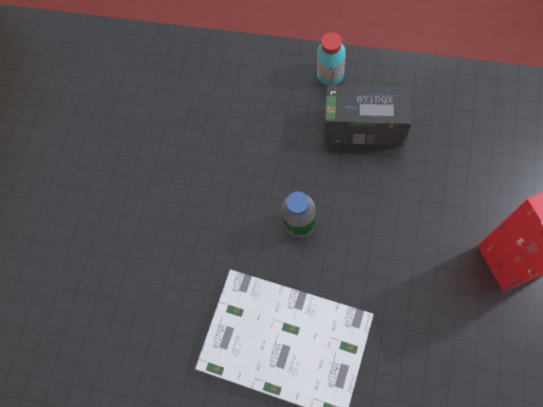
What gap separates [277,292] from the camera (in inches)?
30.77

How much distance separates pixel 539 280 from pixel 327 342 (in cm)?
31.1

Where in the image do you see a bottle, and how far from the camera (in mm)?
(331, 59), 839 mm

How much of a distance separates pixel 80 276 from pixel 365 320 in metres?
0.425

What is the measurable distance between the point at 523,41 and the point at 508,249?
4.977 ft

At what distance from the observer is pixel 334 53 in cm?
83.1

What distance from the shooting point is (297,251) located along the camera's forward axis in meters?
0.818

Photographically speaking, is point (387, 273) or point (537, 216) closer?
point (537, 216)

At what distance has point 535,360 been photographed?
74.2 centimetres

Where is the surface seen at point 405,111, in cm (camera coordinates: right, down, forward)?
(19.3, -13.2, 79.5)

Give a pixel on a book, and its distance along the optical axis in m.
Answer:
(285, 342), 0.758 m

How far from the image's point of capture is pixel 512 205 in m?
0.813

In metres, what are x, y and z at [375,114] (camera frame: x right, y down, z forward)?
(0.150, -0.129, 0.798)

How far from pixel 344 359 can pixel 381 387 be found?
64mm

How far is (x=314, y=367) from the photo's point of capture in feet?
2.443

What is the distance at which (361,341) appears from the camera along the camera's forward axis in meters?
0.750

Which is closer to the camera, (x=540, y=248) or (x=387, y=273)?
(x=540, y=248)

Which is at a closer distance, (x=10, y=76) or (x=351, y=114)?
(x=351, y=114)

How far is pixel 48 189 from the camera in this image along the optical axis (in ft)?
2.904
